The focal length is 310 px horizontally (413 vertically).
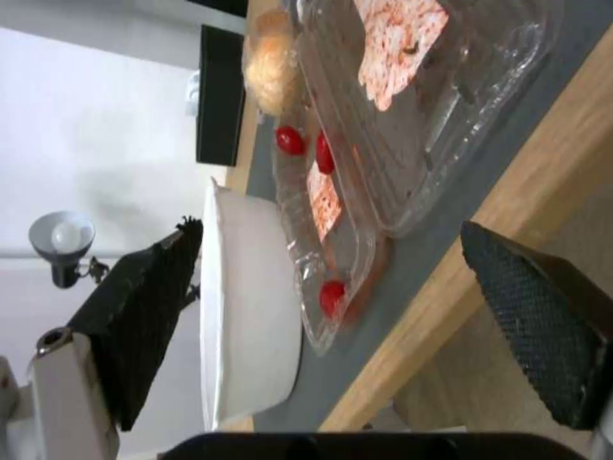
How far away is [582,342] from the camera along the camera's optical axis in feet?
0.23

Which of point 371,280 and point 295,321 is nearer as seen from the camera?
point 371,280

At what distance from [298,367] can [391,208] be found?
0.19 m

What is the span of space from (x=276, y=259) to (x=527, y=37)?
0.26 meters

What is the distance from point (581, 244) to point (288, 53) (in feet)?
2.40

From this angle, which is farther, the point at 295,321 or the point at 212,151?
the point at 212,151

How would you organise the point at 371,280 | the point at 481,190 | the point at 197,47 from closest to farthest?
the point at 481,190 < the point at 371,280 < the point at 197,47

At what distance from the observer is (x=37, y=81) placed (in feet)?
2.19

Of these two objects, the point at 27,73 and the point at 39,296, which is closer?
the point at 27,73

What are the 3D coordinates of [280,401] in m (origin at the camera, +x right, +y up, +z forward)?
(-0.032, -0.148, 0.356)

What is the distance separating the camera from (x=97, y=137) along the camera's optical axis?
2.538 feet

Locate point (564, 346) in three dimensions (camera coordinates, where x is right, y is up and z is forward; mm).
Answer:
(62, -21, 74)

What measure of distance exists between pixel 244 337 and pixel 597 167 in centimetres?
26.5

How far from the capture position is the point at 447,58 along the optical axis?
0.549ft

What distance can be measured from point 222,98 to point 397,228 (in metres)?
0.59

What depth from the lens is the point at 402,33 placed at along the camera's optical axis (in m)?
0.19

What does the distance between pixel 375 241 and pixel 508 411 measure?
0.86 m

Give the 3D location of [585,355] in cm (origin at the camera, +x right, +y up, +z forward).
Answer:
(6.2, -2.1, 6.9)

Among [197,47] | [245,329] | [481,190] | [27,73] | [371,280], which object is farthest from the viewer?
[197,47]

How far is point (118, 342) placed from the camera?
0.245ft

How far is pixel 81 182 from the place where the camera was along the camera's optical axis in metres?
0.83

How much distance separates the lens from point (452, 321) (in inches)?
6.74

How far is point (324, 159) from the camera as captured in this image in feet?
0.90
